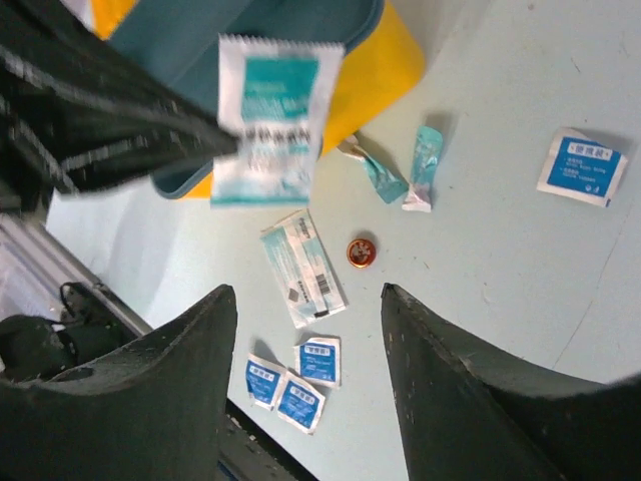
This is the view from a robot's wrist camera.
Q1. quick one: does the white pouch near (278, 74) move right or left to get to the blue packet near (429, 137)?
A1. Right

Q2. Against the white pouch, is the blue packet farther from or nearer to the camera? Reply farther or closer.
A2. Farther

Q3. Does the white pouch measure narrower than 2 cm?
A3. Nope

